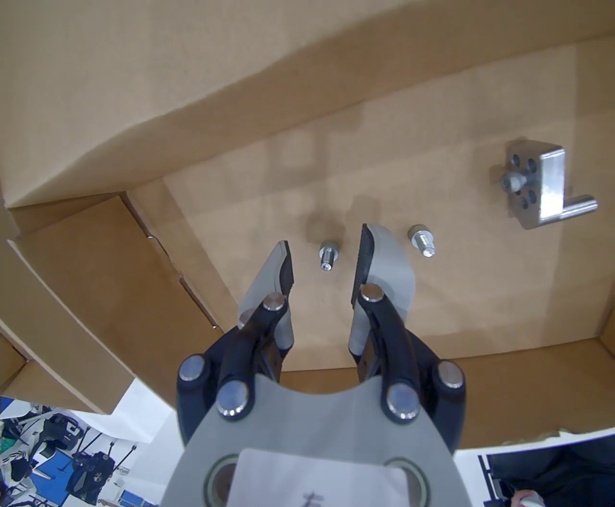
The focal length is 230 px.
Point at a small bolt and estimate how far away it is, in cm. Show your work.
Position in the image: (329, 256)
Edges: (326, 270), (330, 241)
Apparent size = sqrt((330 - 326)**2 + (270 - 241)**2) = 29 px
True size ~ 1.9 cm
Depth = focal length * true size / apparent size = 230 * 1.9 / 29 = 15.1 cm
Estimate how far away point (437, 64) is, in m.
0.085
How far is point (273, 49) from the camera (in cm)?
5.2
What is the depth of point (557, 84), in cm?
9.7
